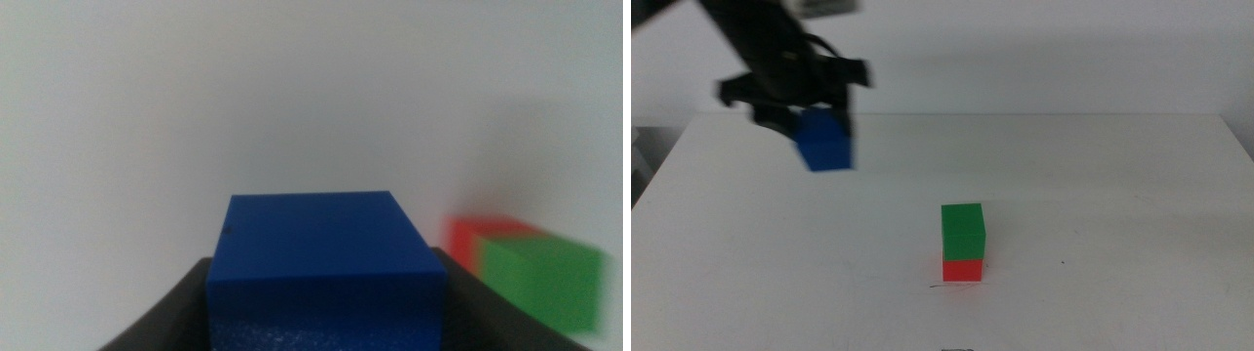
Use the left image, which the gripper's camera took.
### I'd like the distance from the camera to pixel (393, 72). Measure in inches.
12

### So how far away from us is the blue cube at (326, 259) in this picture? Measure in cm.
11

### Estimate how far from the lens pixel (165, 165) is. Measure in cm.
29

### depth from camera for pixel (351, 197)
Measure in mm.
234

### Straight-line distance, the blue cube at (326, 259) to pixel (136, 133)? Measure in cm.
22

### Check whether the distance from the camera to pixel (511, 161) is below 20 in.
Yes.

